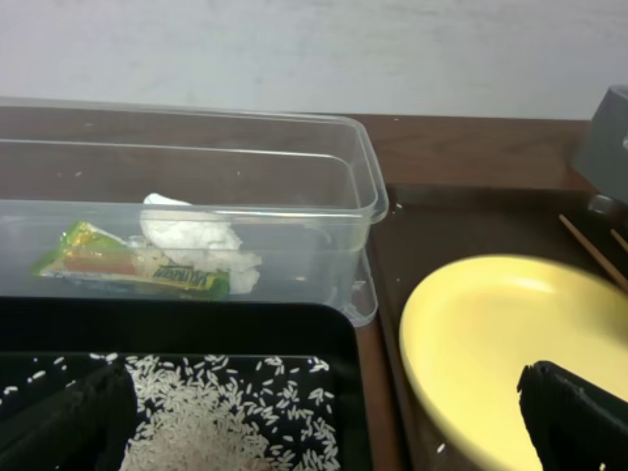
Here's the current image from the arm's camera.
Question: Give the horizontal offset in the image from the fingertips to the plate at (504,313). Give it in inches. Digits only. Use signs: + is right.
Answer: +5

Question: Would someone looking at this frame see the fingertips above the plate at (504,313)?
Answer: no

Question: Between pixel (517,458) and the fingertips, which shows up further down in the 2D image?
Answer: pixel (517,458)

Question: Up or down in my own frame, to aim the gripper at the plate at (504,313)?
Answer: down

